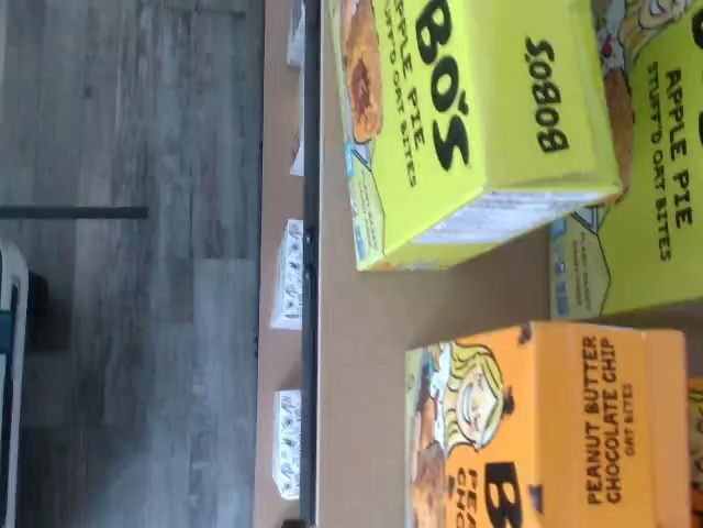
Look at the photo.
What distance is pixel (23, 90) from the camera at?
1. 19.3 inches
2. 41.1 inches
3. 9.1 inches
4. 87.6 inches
2
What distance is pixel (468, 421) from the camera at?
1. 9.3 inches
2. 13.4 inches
1
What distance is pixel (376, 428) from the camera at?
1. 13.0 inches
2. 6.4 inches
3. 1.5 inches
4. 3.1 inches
1
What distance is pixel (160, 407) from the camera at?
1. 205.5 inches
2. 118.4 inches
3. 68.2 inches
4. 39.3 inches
4
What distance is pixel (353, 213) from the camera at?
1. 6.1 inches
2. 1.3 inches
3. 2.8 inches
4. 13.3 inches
4
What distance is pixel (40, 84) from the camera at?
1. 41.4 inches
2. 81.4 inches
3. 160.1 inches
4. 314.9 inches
1
